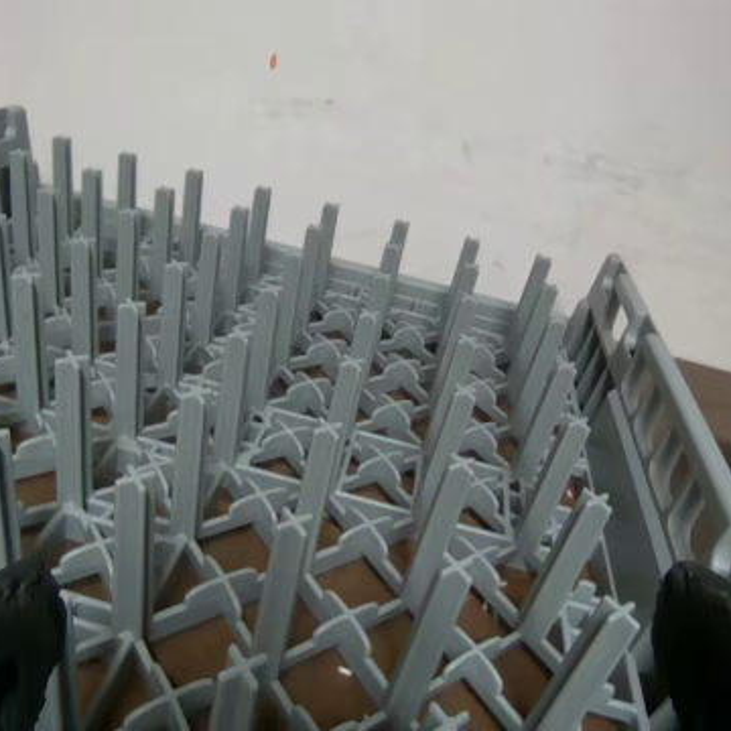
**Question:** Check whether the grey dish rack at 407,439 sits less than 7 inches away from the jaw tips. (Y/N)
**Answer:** N

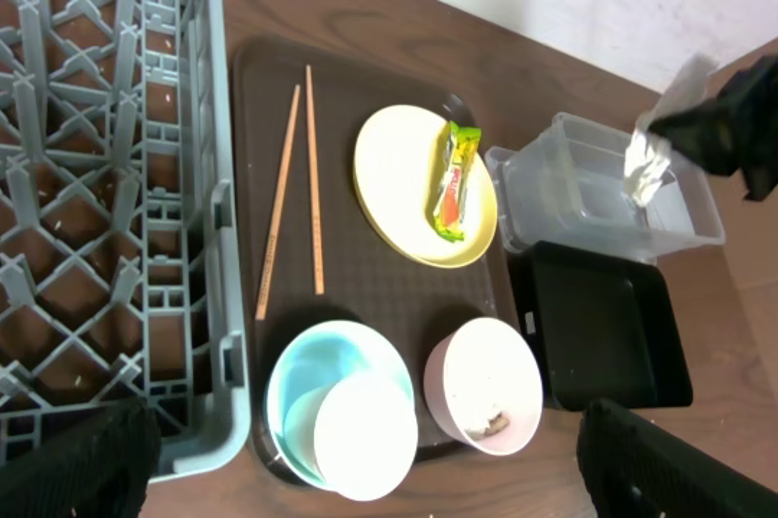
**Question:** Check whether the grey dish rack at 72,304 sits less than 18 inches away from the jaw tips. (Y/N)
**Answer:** Y

